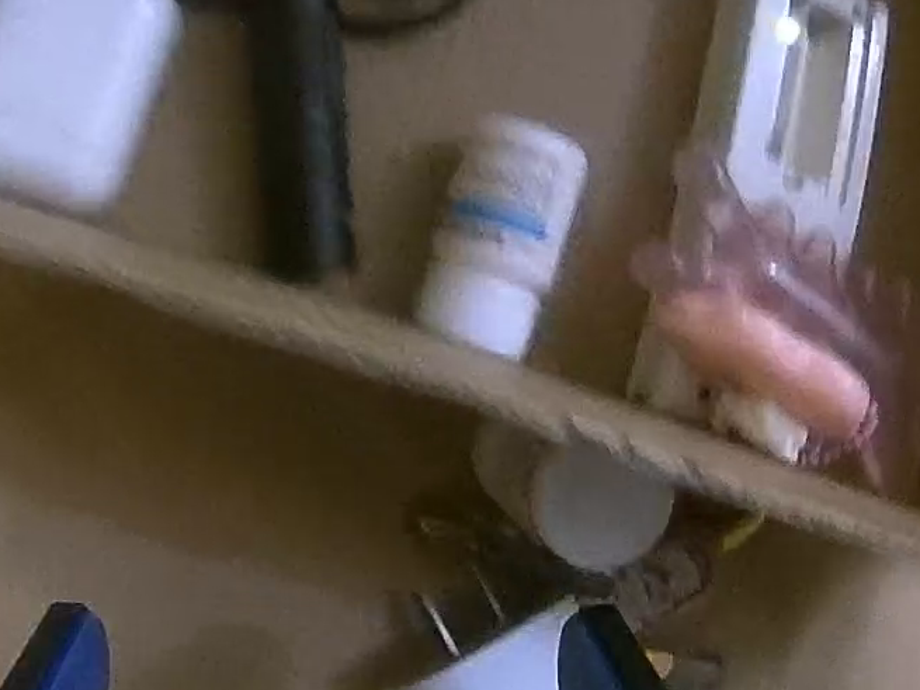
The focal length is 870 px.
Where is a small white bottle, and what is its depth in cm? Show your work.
Position in the image: (499, 232)
Endpoints: (443, 217), (563, 253)
Size in the image = √((563 - 443)² + (253 - 217)²) = 125 px
Physical size ≈ 2.5 cm
Depth = focal length × physical size / size in the image = 870 × 2.5 / 125 = 17.4 cm
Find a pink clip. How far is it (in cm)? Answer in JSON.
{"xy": [764, 339], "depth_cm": 15.4}
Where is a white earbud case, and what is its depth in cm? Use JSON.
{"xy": [52, 75], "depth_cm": 15.5}
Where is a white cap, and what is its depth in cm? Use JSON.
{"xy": [603, 506], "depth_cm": 14.2}
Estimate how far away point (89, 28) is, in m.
0.156
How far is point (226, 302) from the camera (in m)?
0.093
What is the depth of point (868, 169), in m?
0.200
